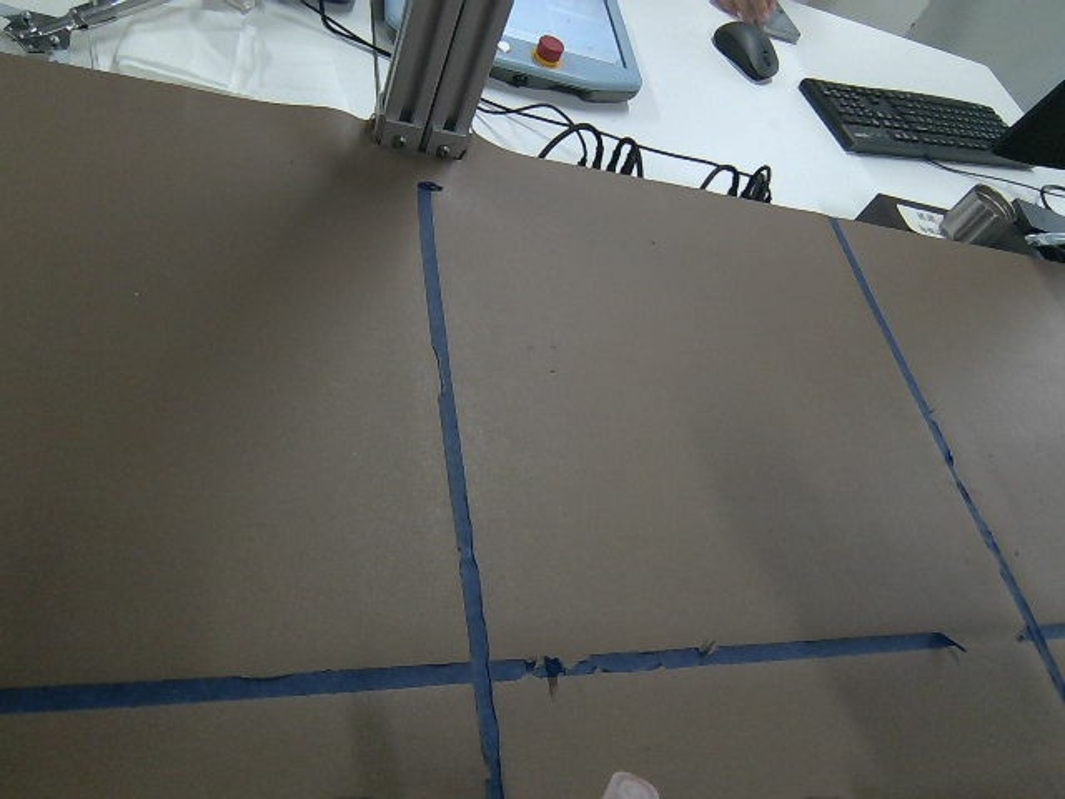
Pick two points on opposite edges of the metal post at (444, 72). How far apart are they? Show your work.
Physical size ≈ 6.4 cm
Edges: (391, 58), (484, 83)
Size in pixels = √((484 - 391)² + (83 - 58)²) = 96 px
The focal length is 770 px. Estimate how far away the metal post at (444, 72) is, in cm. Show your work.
Distance = focal length × physical size / size in pixels = 770 × 6.4 / 96 = 51.3 cm
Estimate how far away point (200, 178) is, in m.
0.480
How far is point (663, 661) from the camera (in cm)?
40.9
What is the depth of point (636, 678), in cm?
39.8
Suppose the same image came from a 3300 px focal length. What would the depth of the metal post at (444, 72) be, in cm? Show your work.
Distance = focal length × physical size / size in pixels = 3300 × 6.4 / 96 = 220.0 cm
